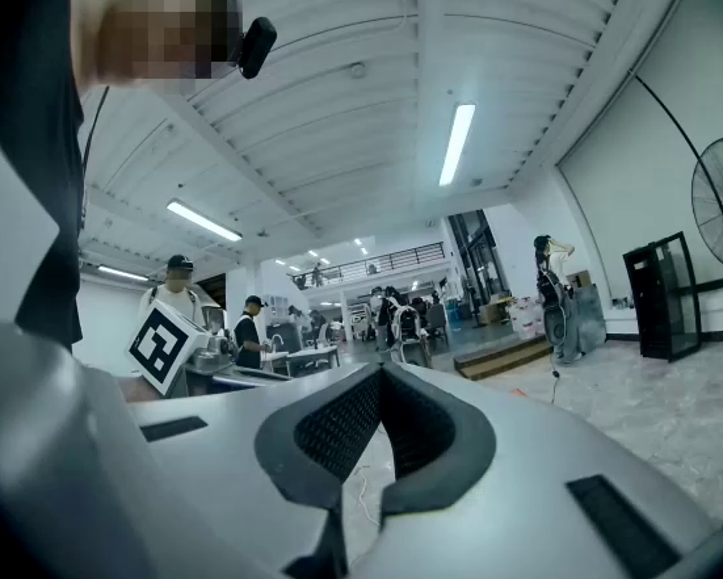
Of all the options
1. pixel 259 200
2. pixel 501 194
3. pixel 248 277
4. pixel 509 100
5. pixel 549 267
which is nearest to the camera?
pixel 509 100

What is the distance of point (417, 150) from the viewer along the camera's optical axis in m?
1.920

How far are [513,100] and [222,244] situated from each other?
16.417 ft

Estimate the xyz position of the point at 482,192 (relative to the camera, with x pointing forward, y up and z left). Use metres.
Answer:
(3.023, 1.794, -2.245)

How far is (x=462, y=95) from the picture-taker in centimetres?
117.9

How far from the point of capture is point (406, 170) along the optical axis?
2.278m

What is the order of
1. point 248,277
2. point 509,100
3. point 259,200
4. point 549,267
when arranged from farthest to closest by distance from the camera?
point 248,277 → point 259,200 → point 549,267 → point 509,100

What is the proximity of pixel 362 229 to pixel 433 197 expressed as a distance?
1396 millimetres

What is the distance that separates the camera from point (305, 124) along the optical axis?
1.439 meters

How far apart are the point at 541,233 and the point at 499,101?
232.4 centimetres

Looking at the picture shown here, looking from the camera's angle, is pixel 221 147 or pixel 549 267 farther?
pixel 549 267

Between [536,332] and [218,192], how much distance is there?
16.478 feet

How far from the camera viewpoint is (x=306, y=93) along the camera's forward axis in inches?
44.76

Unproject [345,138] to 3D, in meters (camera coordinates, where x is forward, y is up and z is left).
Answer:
(1.677, 1.515, 0.193)

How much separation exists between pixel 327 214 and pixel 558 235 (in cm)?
375.8

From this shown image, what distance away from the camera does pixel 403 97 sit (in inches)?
49.21

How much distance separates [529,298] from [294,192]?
4.119 m

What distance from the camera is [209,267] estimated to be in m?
3.943

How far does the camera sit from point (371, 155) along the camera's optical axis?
1963 millimetres

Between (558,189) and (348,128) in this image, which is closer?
(348,128)

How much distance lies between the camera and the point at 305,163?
6.391ft

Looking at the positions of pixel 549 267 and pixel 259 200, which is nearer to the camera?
pixel 549 267

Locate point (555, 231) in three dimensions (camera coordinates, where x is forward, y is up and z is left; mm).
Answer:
(2137, 822, -2980)
